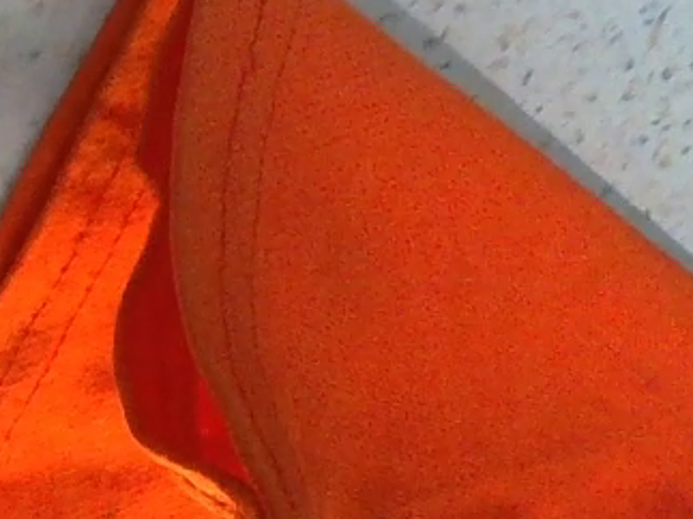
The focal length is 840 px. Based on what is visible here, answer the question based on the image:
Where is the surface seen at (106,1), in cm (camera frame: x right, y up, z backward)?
(-3.9, 4.2, -13.6)

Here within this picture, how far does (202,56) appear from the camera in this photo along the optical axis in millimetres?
138

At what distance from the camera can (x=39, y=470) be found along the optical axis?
14.5 centimetres

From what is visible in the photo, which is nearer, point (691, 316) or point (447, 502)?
point (447, 502)

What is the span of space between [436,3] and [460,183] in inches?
1.42

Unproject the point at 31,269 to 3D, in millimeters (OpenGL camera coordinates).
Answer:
(-53, -2, -136)

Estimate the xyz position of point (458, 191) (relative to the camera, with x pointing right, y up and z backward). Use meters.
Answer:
(0.023, 0.014, -0.177)

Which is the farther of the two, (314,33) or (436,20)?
(436,20)

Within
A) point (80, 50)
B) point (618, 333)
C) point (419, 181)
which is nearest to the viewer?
point (80, 50)

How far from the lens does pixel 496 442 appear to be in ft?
0.629

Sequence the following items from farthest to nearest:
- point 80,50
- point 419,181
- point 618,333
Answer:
point 618,333
point 419,181
point 80,50

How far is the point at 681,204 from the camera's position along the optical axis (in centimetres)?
22.6

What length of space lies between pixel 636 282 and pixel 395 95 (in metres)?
0.089

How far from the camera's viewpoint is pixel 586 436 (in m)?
0.209

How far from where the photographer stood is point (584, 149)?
20.3 centimetres

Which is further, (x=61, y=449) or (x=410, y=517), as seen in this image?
(x=410, y=517)

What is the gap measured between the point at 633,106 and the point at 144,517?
0.482ft

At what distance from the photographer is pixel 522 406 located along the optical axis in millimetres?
196

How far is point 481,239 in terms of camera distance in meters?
0.183

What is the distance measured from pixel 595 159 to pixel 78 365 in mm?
130

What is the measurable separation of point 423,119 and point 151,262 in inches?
2.44

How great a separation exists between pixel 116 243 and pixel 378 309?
5.5cm

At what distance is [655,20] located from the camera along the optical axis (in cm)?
20.5
